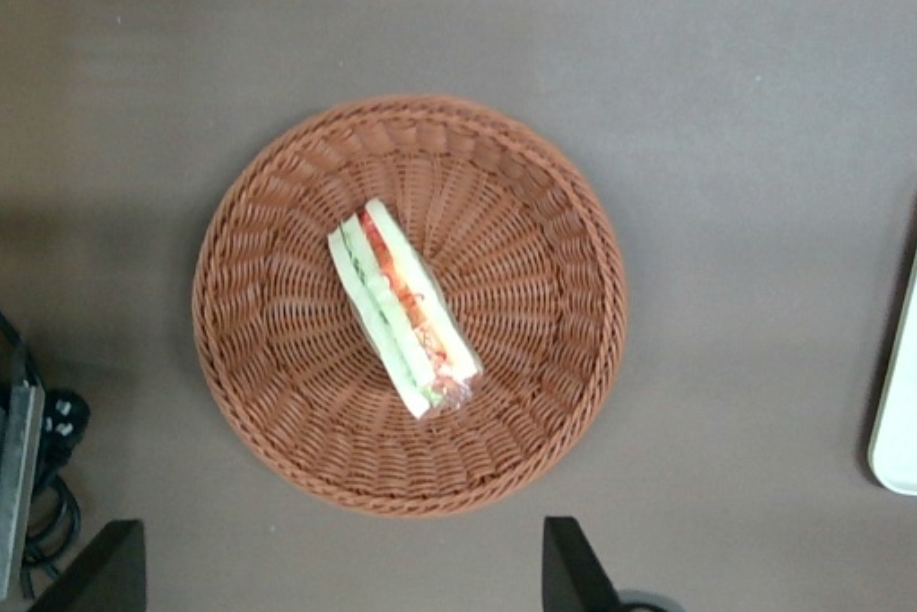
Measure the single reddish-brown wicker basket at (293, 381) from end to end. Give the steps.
Real size ≈ 29.1 cm
Endpoints: (192, 306), (625, 306)
Size in the image = 625 − 192 = 433 px
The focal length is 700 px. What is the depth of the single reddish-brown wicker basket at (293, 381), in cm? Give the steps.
Depth = focal length × real size ÷ size in the image = 700 × 29.1 ÷ 433 = 47.0 cm
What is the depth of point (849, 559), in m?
0.56
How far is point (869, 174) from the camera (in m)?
0.53
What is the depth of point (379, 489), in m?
0.49
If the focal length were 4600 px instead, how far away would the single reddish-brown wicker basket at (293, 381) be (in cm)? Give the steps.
Depth = focal length × real size ÷ size in the image = 4600 × 29.1 ÷ 433 = 309.1 cm
